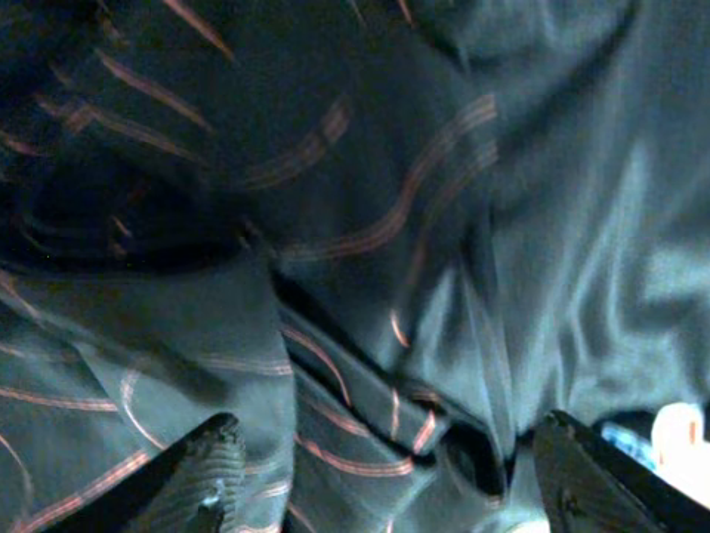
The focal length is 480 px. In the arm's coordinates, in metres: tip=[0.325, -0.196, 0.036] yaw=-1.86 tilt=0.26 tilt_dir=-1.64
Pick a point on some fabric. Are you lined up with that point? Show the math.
Fabric: at (166, 212)
Spot straight below the gripper: (359, 359)
Error right in the picture ≈ -0.040 m
Error up in the picture ≈ 0.039 m
Picture right, in the arm's axes = (cos(yaw), sin(yaw)) = (cos(-1.86), sin(-1.86)) = (-0.285, -0.958)
Picture up, in the arm's axes = (-sin(yaw), cos(yaw)) = (0.958, -0.285)
Move = error right × picture right + error up × picture up = -0.040 × (-0.285, -0.958) + 0.039 × (0.958, -0.285) = (0.049, 0.027) m
Target = tip + move = (0.325, -0.196) + (0.049, 0.027) = (0.374, -0.169) m
Length of the move = √(0.049² + 0.027²) = 0.056 m
Lined up (within 0.02 m)? 0.056 ≥ 0.02, so no
